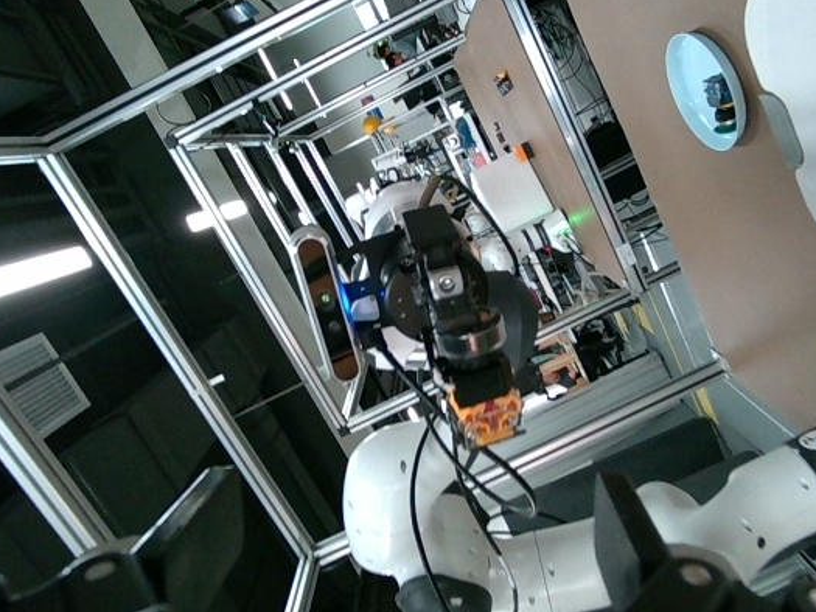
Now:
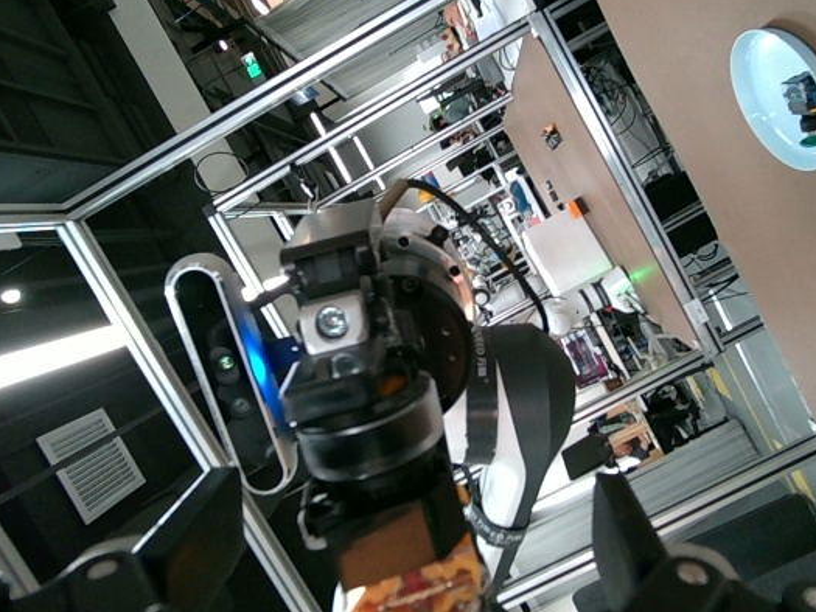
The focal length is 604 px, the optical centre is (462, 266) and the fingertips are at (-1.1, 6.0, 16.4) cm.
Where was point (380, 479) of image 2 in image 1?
[477, 359]
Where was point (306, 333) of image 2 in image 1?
[434, 288]
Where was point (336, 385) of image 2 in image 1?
[459, 316]
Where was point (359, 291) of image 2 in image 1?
[457, 266]
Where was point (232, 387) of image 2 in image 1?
[328, 314]
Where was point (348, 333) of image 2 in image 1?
[455, 288]
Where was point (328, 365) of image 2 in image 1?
[449, 305]
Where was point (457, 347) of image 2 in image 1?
[480, 291]
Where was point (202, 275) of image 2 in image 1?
[315, 241]
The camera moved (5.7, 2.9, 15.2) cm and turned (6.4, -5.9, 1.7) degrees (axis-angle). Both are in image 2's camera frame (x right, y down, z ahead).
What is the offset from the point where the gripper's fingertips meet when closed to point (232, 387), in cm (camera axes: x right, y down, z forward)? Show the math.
Match in image 1: (328, 314)
Lens distortion: small
With the camera's turn undone = (328, 314) rotated by (-6.4, 5.9, -1.7) degrees = (393, 384)
Shift in x = 393 - 232 = 161 px
Pixels from centre = 393 - 462 = -69 px
Depth = (focal length * move right - pixels from centre * move ahead) / shift = (604 * 5.7 - (-69) * 15.2) / 161 = (3442.8 - (-1048.8)) / 161 = 4491.6 / 161 = 27.9 cm
Right of the camera = (x - centre x) * depth / focal length = (232 - 462) * 27.9 / 604 = -10.6 cm
Down from the camera = (y - centre y) * depth / focal length = (387 - 266) * 27.9 / 604 = 5.6 cm
From the fingertips = (right, down, depth) - fingertips = (-10.6, 5.6, 27.9) - (-1.1, 6.0, 16.4) = (-9.5, -0.4, 11.5) cm
Would the fingertips close on that exact spot? no
